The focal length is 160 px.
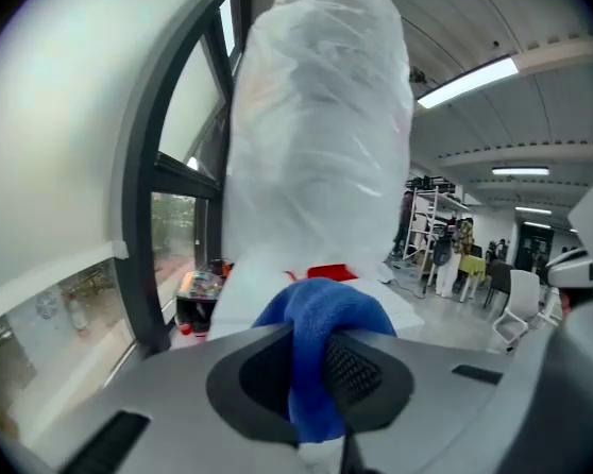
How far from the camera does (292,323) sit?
9.4cm

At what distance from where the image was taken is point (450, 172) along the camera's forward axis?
2.906 m

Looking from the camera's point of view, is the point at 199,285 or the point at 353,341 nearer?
the point at 353,341

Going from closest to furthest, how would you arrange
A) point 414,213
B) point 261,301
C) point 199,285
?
point 261,301 < point 199,285 < point 414,213

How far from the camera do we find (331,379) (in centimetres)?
7.7

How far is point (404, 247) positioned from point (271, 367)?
4095mm

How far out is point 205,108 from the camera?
0.943 metres

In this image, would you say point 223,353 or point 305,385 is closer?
point 223,353

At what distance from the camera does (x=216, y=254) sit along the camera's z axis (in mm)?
1314

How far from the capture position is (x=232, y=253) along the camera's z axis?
1349 millimetres

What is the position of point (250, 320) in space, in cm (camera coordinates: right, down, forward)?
(-4.8, 8.5, 15.0)

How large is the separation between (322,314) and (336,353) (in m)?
0.024

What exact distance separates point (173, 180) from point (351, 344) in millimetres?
826

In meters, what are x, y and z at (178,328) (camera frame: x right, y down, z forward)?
(-0.561, 0.422, 0.596)

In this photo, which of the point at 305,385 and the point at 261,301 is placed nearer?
the point at 305,385

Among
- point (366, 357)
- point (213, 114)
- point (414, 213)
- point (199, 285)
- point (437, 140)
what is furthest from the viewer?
point (414, 213)

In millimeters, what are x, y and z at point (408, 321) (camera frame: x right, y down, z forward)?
(151, 114, 172)

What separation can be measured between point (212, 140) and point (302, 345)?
4.897ft

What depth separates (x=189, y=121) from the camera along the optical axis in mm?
862

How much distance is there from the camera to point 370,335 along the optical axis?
0.244 feet

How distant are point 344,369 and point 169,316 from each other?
89.1 cm

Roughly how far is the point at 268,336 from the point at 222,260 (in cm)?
99.6

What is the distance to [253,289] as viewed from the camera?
0.205m
